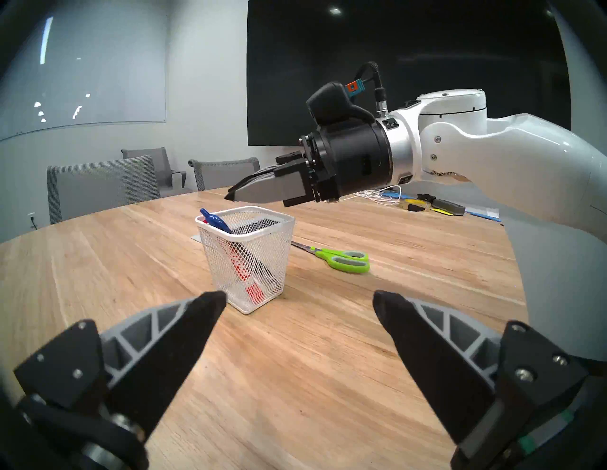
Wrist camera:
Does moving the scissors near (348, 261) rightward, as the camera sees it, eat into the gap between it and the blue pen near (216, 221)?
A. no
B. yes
A.
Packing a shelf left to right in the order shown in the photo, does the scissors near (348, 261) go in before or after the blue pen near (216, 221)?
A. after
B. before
A.
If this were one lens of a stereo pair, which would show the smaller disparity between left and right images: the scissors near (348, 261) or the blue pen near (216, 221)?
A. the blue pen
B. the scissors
B.
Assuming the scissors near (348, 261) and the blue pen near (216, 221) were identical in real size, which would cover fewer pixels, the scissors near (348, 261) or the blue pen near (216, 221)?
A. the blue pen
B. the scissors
B.
